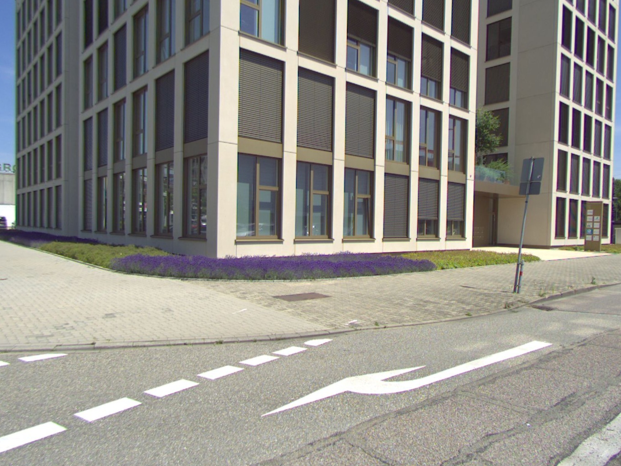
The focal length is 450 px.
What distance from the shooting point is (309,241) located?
1807 cm

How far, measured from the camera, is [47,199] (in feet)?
114

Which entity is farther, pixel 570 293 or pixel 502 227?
pixel 502 227

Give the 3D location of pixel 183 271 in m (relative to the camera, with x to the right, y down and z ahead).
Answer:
(-3.39, 0.98, 11.89)

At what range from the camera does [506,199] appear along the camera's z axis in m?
37.3

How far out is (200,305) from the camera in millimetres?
8720

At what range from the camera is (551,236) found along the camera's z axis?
114ft

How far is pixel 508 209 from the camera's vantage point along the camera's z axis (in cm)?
3710

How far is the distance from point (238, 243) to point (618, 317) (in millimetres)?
10930

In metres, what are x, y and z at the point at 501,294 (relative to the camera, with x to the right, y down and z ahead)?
(4.78, 1.49, 11.60)

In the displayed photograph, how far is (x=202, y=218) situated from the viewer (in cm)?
1702

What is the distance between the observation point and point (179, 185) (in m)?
17.3

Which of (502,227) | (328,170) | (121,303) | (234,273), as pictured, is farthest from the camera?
(502,227)

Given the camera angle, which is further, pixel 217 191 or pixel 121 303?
pixel 217 191

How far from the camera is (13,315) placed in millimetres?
7377

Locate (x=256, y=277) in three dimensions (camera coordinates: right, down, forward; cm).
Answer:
(-145, 115, 1203)

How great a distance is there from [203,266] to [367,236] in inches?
410

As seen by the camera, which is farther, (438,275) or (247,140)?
(247,140)

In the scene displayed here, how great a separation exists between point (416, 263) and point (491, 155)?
2629cm

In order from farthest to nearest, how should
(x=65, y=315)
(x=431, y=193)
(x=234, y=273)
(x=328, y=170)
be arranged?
(x=431, y=193), (x=328, y=170), (x=234, y=273), (x=65, y=315)

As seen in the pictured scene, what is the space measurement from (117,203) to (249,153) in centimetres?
1088

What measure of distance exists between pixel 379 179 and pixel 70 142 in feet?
73.6

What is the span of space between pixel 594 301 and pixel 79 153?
89.9 feet
